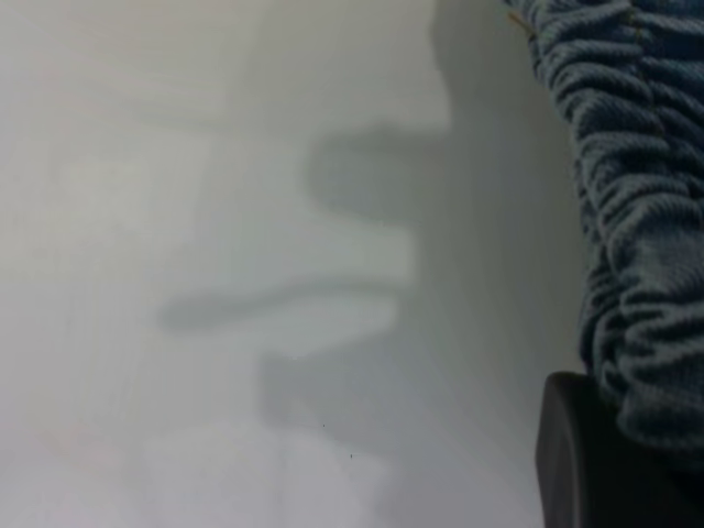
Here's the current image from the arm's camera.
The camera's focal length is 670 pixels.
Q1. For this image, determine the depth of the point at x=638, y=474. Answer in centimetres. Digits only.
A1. 9.4

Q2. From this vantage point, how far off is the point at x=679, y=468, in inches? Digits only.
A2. 3.8

